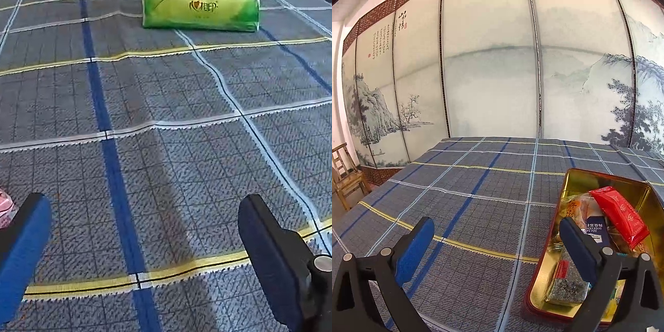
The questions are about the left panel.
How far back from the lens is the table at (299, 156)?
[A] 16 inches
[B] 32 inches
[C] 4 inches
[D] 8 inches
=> D
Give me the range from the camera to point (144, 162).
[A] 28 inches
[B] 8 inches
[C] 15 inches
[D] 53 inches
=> B
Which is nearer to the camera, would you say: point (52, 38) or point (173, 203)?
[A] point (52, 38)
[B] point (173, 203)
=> B
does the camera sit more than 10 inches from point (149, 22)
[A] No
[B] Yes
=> B
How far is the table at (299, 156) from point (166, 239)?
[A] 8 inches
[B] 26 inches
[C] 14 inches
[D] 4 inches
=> D
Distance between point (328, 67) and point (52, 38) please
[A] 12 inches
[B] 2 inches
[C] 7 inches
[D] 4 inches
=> A
